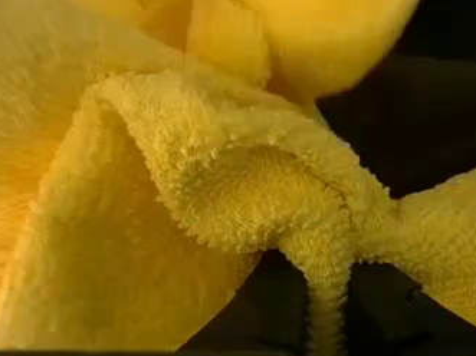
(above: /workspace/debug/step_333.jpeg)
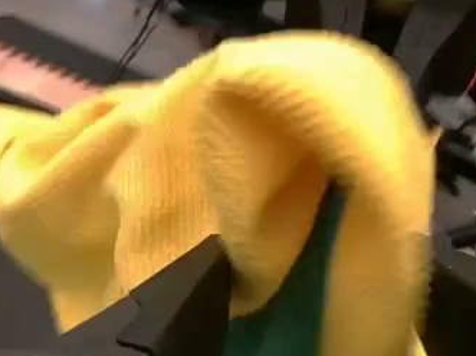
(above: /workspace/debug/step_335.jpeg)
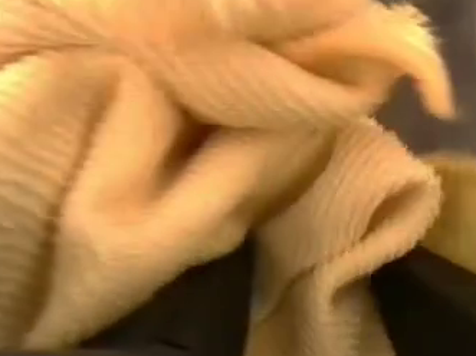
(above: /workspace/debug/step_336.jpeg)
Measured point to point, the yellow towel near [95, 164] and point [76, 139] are 0.6 cm apart.
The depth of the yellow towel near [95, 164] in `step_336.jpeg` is 8.0 cm.
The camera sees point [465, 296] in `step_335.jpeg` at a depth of 7.4 cm.
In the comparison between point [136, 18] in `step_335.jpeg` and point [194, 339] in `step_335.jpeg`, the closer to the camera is point [194, 339] in `step_335.jpeg`.
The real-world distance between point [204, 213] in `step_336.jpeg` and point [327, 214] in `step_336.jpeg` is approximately 2.3 cm.
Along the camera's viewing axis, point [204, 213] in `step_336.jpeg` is 8.0 cm out.
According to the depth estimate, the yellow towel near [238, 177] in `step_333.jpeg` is 9.3 cm from the camera.
